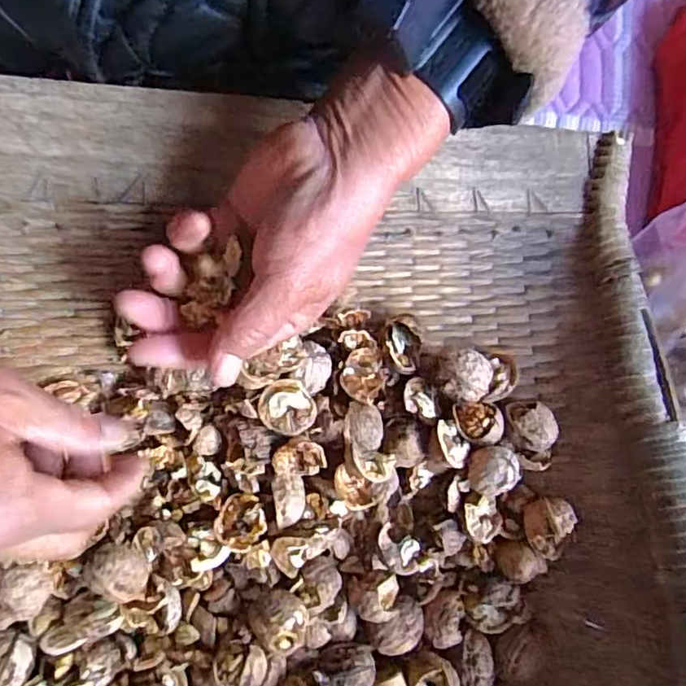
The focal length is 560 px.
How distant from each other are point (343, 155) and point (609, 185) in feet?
0.656

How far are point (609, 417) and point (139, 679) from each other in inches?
12.48

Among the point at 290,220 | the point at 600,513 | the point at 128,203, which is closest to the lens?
the point at 290,220

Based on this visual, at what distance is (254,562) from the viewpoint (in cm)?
32.0

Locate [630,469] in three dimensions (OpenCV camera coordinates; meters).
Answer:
(0.172, 0.076, 0.328)

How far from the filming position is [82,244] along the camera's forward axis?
294 millimetres

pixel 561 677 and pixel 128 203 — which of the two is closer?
pixel 128 203

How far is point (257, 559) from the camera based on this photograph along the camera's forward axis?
0.320m

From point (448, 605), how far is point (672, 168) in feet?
1.314

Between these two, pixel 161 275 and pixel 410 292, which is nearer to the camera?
pixel 161 275

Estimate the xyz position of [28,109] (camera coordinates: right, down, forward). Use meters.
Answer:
(-0.149, -0.111, 0.276)

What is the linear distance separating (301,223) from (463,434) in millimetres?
171

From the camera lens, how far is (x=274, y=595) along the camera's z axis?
309mm

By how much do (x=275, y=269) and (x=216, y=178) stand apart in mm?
90

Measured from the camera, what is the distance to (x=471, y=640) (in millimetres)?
357

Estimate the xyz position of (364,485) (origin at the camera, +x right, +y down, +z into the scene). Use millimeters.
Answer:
(13, 85, 331)

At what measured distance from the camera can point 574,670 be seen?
0.354 m

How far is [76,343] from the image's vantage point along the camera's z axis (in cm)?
30.4

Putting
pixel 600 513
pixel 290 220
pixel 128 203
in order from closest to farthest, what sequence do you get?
pixel 290 220 → pixel 128 203 → pixel 600 513

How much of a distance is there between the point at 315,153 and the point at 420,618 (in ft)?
0.918

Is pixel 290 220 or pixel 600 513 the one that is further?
pixel 600 513

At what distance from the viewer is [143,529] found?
1.018 ft

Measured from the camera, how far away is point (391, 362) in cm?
34.1
